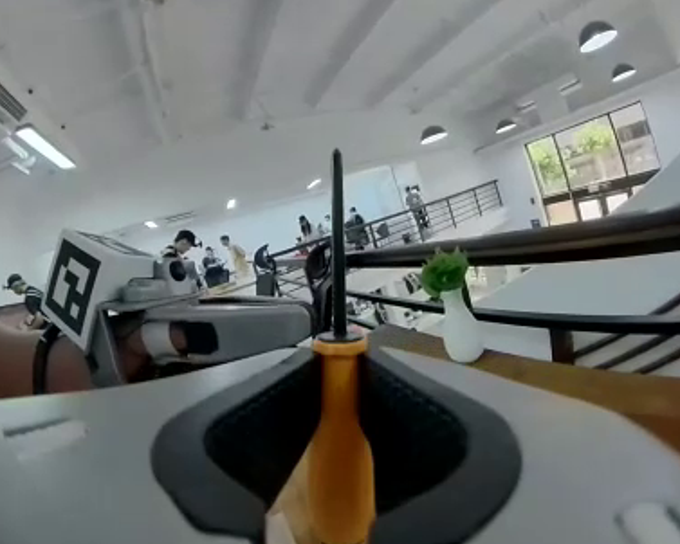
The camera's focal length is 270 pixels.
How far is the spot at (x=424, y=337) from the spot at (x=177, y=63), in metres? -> 4.02
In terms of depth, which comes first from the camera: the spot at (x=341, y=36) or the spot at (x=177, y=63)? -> spot at (x=177, y=63)
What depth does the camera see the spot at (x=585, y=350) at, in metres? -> 1.75
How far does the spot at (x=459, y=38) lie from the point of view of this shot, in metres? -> 3.25
